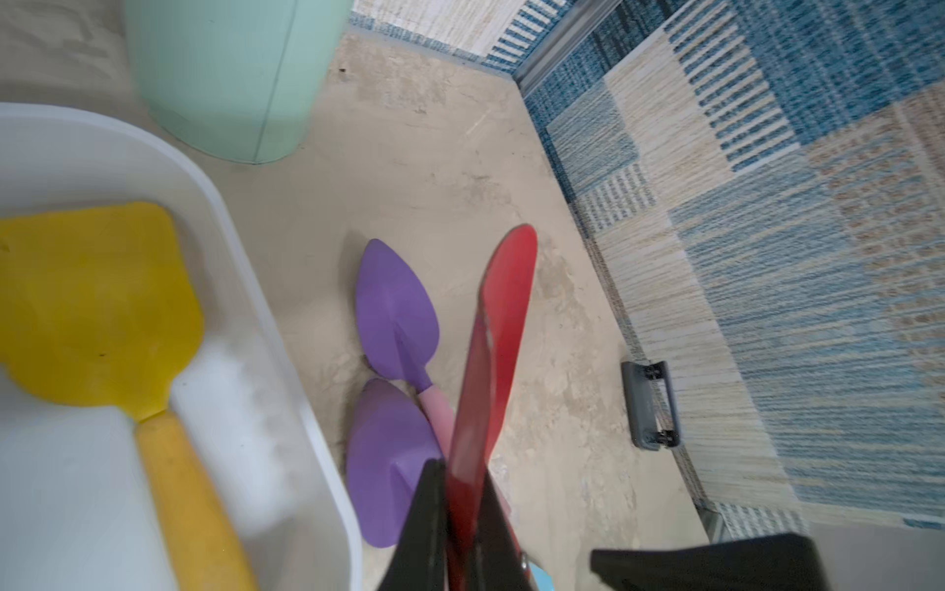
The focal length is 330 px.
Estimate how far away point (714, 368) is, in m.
0.48
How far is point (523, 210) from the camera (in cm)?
43.8
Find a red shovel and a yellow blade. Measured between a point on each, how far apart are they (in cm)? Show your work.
Red shovel: pixel (464, 499), depth ≈ 7.0 cm
Yellow blade: pixel (100, 309), depth ≈ 15.4 cm
Difference in the image plane ≈ 17.1 cm
Depth difference = 15.4 - 7.0 = 8.4 cm
Distance = sqrt(difference in the image plane^2 + depth difference^2) = sqrt(17.1^2 + 8.4^2) = 19.1 cm
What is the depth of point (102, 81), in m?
0.20
